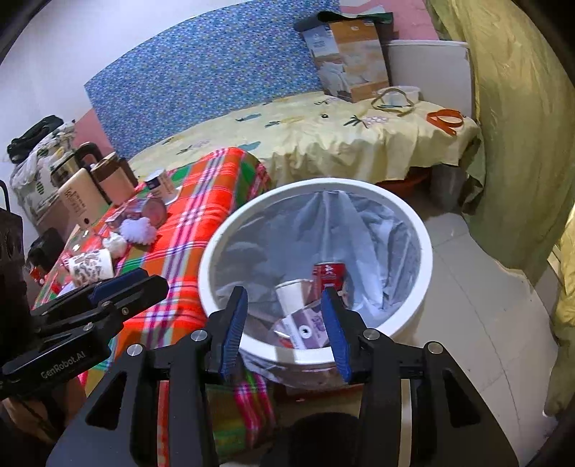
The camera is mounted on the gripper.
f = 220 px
Is the camera more than 9 centimetres away from point (377, 373)?

No

Can you tell how far point (291, 94) is from the camera (cm)? No need to be exact. Don't use digits.

One hundred thirty centimetres

Along the viewing direction, how far away is point (400, 213) (cm)? No need to be exact. Don't use digits.

Twenty-two centimetres

Of the two, point (267, 395) and point (121, 222), which one is farther back?

Point (121, 222)

